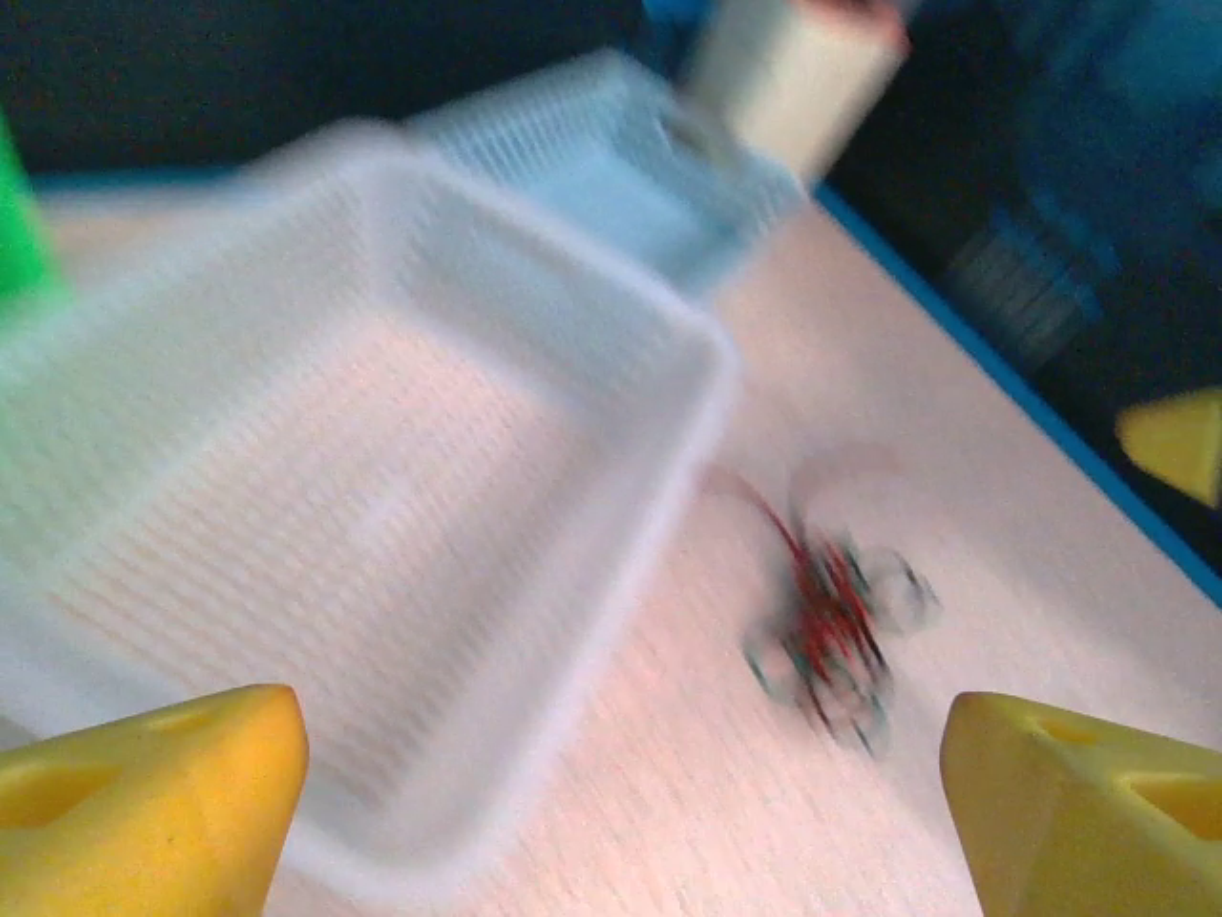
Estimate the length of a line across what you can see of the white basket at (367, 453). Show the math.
Physical size ≈ 26.0 cm
Edges: (19, 333), (610, 641)
Size in the image = √((610 - 19)² + (641 - 333)²) = 666 px
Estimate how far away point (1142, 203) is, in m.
0.645
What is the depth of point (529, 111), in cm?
57.8
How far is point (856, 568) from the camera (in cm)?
50.6
